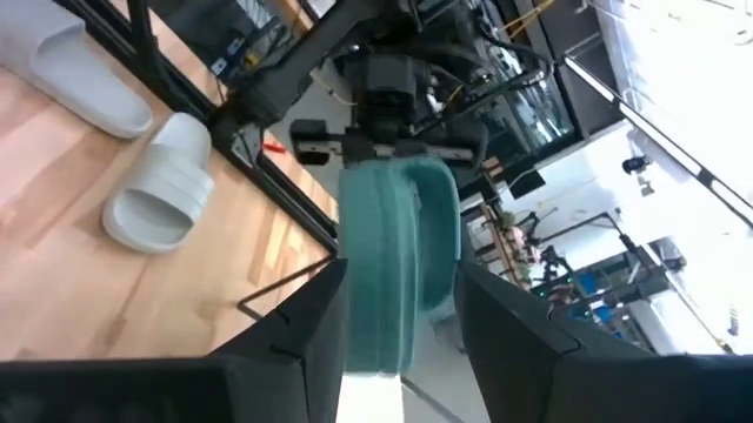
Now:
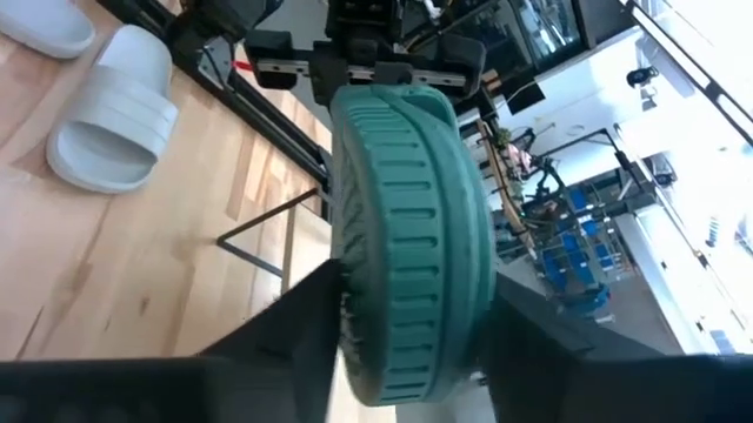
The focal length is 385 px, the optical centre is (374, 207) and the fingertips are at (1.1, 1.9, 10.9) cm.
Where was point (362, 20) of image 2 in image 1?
[385, 108]
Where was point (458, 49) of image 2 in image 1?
[465, 129]
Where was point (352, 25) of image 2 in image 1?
[376, 112]
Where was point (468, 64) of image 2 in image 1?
[475, 140]
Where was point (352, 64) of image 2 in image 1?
[376, 142]
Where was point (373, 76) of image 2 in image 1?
[394, 152]
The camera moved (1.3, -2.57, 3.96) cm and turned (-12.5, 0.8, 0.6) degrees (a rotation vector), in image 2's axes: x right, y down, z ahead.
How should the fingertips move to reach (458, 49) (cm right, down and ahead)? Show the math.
In image 1: (465, 129)
Lens distortion: small, but the point shifts too little to triangulate reliably
Estimated depth ≈ 31.7 cm
Right of the camera = (x − centre x) × depth / focal length = (458 − 374) × 31.7 / 385 = 6.9 cm
Down from the camera = (y − centre y) × depth / focal length = (49 − 207) × 31.7 / 385 = -13.0 cm
Offset = (right, down, depth) − fingertips = (6.9, -13.0, 31.7) − (1.1, 1.9, 10.9) = (5.8, -14.9, 20.8) cm
Between the fingers? no
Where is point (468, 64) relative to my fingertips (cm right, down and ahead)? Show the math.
In image 1: (475, 140)
Lens distortion: small, but the point shifts too little to triangulate reliably
Estimated depth ≈ 32.4 cm
Right of the camera ≈ 8.0 cm
Down from the camera ≈ -12.2 cm
Offset = (right, down, depth) − fingertips = (8.0, -12.2, 32.4) − (1.1, 1.9, 10.9) = (6.9, -14.1, 21.5) cm
Between the fingers? no
